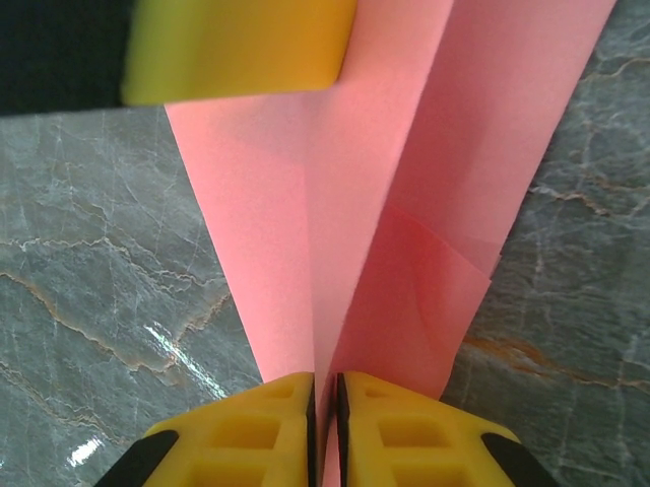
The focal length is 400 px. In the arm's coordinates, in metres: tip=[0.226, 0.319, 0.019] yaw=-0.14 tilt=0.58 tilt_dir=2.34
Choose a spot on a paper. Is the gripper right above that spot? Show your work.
Paper: at (265, 203)
Going straight down, the gripper lands at: (330, 389)
Offset right in the image: about -0.019 m
Offset up in the image: about 0.044 m
Image right, in the arm's axes = (cos(yaw), sin(yaw)) = (cos(-0.14), sin(-0.14)) = (0.990, -0.140)
Image up, in the arm's axes = (-sin(yaw), cos(yaw)) = (0.140, 0.990)
Move = offset right * image right + offset up * image up = -0.019 * (0.990, -0.140) + 0.044 * (0.140, 0.990) = (-0.013, 0.046) m
Goal = tip + move = (0.226, 0.319) + (-0.013, 0.046) = (0.213, 0.365) m
Length of the move = sqrt((-0.013)^2 + 0.046^2) = 0.048 m
Lined up (within 0.02 m)? 0.048 >= 0.02, so no
